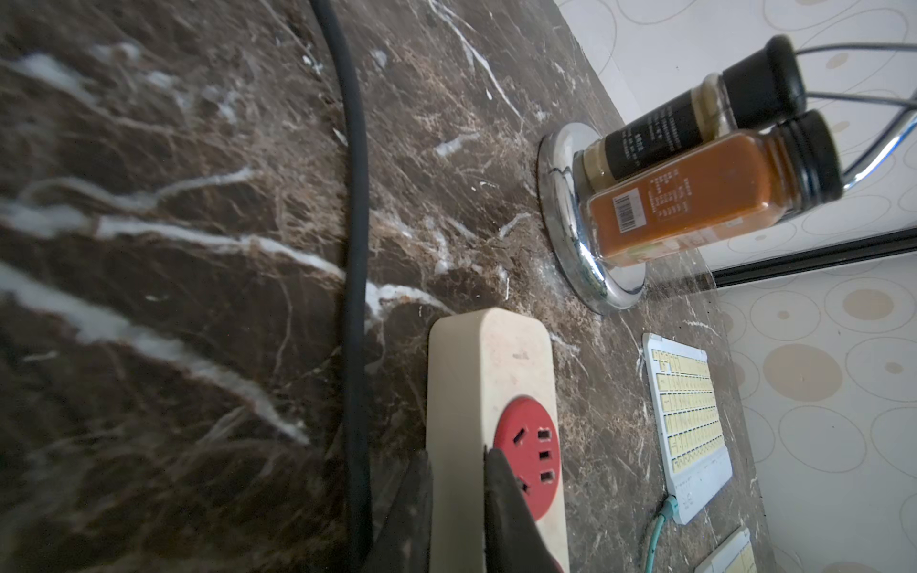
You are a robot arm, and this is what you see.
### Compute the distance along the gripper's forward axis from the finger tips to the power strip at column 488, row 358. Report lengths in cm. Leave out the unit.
2.4

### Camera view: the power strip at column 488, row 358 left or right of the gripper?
right

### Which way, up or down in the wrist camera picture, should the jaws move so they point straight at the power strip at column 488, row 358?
up

